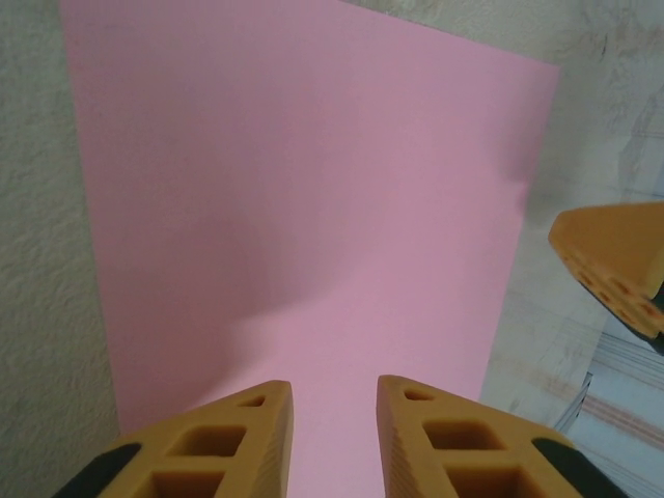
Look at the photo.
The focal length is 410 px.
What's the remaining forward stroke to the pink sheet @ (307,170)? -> 25 mm
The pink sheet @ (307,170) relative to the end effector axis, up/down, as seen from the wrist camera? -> 46 mm up
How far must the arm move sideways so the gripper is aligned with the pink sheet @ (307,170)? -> 6 mm to the left
